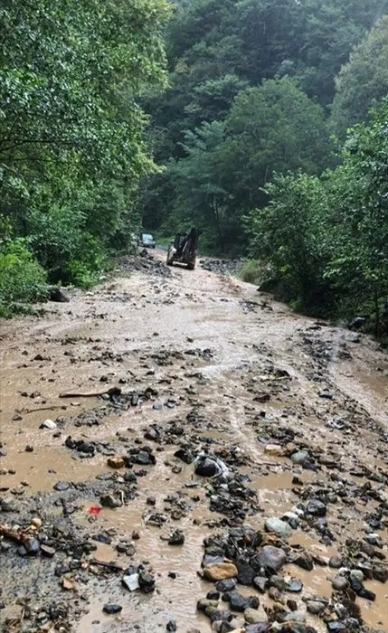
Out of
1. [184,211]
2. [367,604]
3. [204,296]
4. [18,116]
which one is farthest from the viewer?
[184,211]

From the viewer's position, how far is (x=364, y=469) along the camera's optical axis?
4.62 m

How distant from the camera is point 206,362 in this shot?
25.5ft

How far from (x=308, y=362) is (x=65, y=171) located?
17.0 ft

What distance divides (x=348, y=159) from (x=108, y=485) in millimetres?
9920

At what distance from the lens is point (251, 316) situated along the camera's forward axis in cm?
1299

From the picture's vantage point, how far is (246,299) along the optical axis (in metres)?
16.5

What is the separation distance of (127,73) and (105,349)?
9.58 meters

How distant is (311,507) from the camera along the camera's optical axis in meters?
3.75

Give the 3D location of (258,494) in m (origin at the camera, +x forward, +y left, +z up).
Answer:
(3.91, -0.51, -1.40)

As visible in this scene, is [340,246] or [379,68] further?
[379,68]

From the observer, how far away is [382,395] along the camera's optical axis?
739 centimetres

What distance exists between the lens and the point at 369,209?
885cm

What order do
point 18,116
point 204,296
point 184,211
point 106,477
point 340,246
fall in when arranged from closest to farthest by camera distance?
point 106,477 → point 18,116 → point 340,246 → point 204,296 → point 184,211

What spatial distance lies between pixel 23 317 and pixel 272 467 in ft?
23.8

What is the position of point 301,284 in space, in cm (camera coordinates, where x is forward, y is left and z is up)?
(1527, -330, 99)

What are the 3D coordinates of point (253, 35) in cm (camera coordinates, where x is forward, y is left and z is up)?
(5212, -625, 2942)

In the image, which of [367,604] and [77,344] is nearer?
[367,604]

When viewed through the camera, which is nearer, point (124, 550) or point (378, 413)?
point (124, 550)

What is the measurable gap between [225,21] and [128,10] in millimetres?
44896

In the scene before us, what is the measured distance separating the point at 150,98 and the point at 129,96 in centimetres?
3639

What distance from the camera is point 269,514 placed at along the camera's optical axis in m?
3.62

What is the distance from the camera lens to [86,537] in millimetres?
3131
